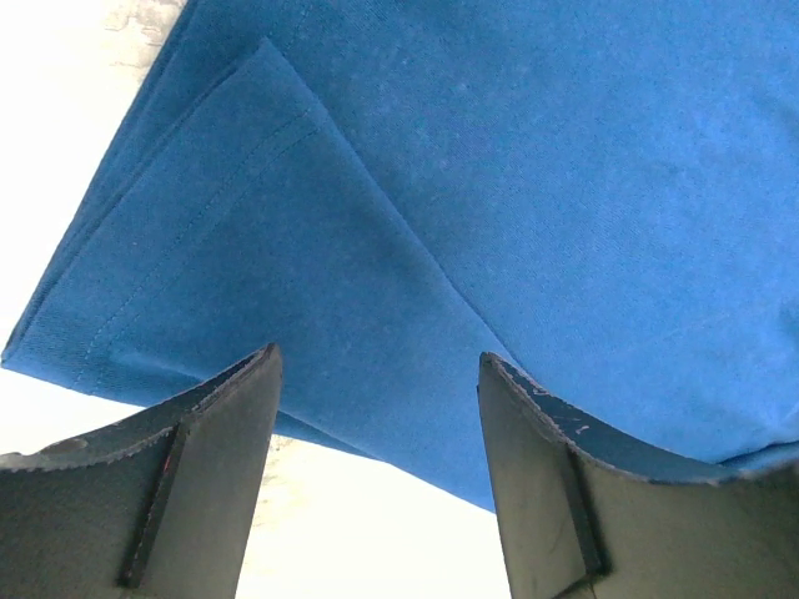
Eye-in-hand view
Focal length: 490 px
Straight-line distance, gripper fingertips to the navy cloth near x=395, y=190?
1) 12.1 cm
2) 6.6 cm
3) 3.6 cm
2)
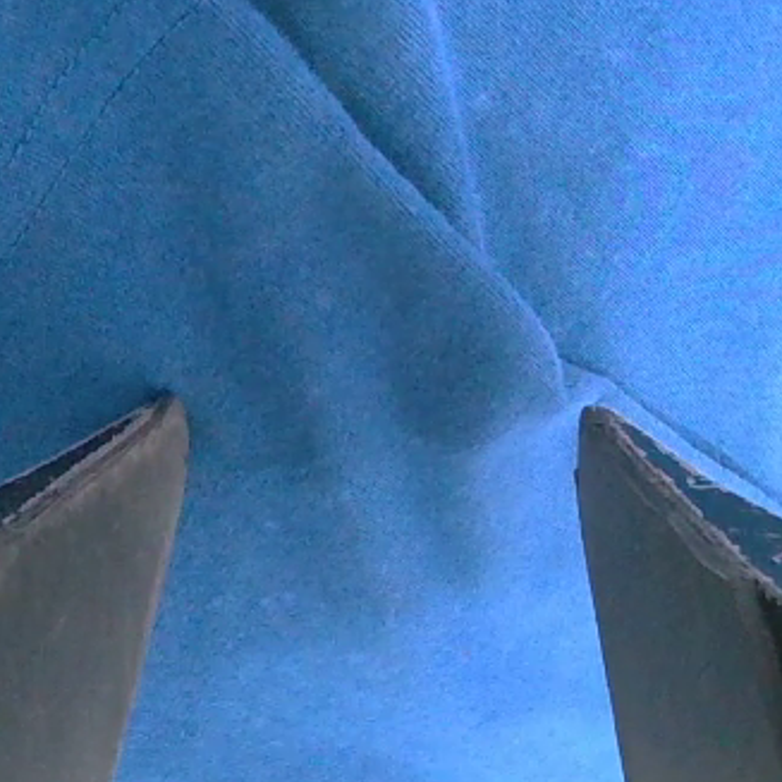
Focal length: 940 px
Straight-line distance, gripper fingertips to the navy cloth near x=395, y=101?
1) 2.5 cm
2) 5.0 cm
2)
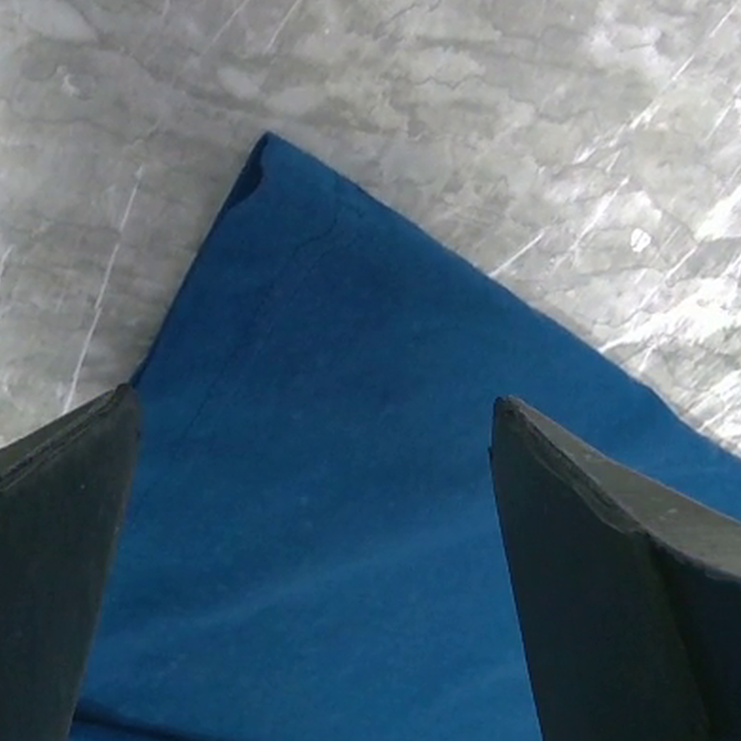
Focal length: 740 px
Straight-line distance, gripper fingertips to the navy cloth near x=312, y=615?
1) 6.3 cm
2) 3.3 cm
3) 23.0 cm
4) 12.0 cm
4)
